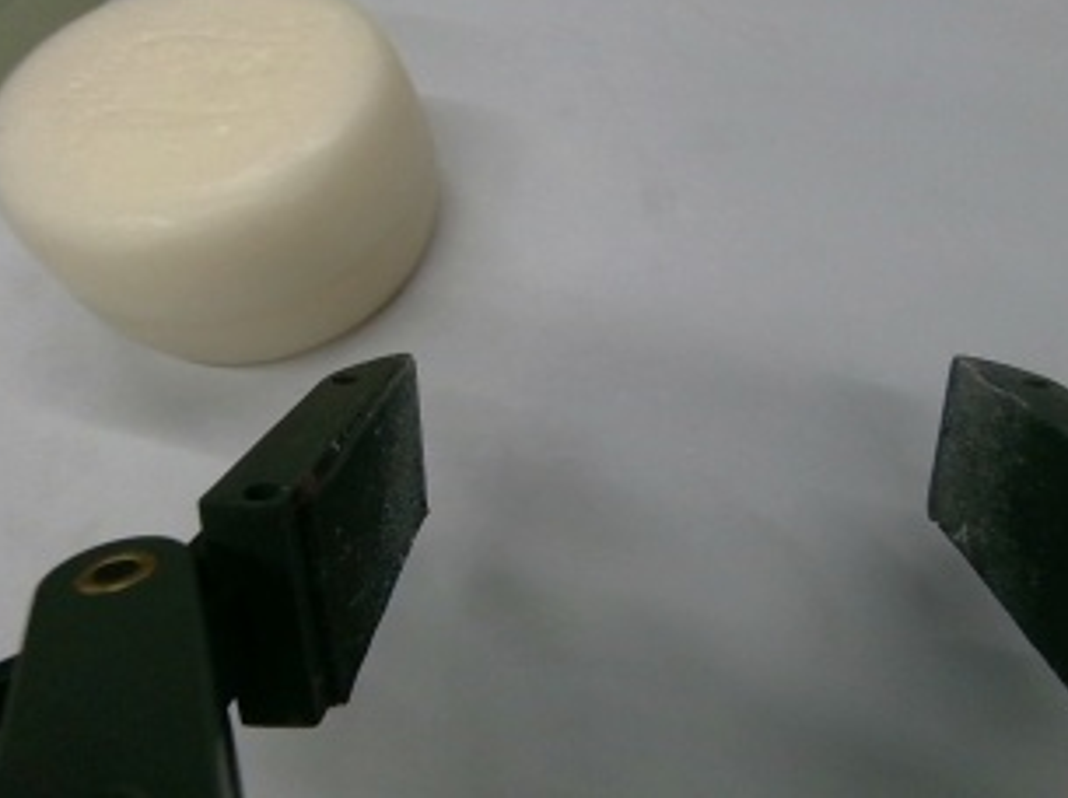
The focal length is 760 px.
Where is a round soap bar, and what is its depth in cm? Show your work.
Pixel: (211, 162)
Endpoints: (21, 238), (417, 107)
Apparent span = sqrt((417 - 21)^2 + (238 - 107)^2) = 417 px
True span: about 6.1 cm
Distance = focal length * true span / apparent span = 760 * 6.1 / 417 = 11.1 cm
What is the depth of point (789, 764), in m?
0.101
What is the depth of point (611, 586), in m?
0.114
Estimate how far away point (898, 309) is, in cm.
13.7
